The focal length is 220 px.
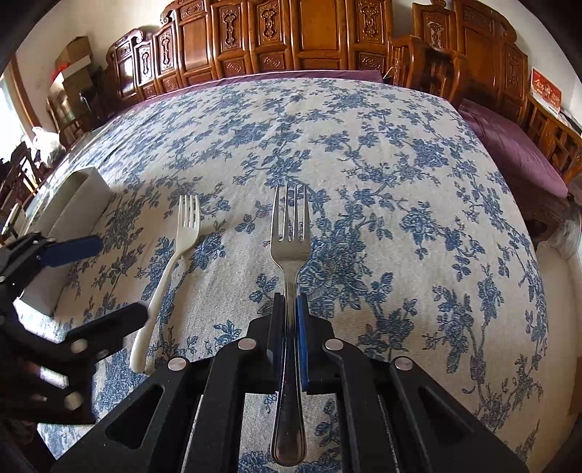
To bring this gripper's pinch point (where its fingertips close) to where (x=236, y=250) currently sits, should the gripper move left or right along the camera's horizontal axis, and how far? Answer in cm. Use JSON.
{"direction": "left", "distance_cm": 4.2}

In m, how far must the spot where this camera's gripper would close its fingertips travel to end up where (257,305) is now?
0.025

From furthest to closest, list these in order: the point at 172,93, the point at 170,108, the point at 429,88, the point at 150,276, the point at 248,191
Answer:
1. the point at 172,93
2. the point at 429,88
3. the point at 170,108
4. the point at 248,191
5. the point at 150,276

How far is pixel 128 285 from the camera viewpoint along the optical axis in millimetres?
159

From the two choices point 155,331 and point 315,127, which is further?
point 315,127

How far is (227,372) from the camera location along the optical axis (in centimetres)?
6.3

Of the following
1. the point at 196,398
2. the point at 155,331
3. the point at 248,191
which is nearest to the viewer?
the point at 196,398

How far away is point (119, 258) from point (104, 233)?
65 mm

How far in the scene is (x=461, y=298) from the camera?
12.3cm

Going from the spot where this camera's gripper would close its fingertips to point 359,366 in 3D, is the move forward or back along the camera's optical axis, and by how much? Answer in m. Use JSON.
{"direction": "back", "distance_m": 0.063}

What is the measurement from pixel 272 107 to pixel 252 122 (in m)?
0.058

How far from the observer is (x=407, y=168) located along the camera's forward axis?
0.201 m

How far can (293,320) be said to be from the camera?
0.360 feet

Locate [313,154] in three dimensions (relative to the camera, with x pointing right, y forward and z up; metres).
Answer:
(0.025, 0.223, 0.096)

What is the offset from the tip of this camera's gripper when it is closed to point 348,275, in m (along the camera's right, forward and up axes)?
(0.038, 0.017, 0.016)

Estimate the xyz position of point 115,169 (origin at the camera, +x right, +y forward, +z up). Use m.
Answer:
(-0.306, 0.289, 0.134)

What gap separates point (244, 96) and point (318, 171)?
29.8cm

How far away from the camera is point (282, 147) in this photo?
23.7cm

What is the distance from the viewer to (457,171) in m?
0.195

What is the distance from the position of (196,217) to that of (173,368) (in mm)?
143

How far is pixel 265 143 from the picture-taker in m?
0.245

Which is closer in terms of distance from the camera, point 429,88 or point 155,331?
point 155,331

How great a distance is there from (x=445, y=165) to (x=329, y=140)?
0.142 m

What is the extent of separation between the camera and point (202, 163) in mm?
240

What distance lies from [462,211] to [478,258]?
0.050 metres

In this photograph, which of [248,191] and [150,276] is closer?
[150,276]

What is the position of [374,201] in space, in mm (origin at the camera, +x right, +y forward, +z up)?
(72, 179, 37)
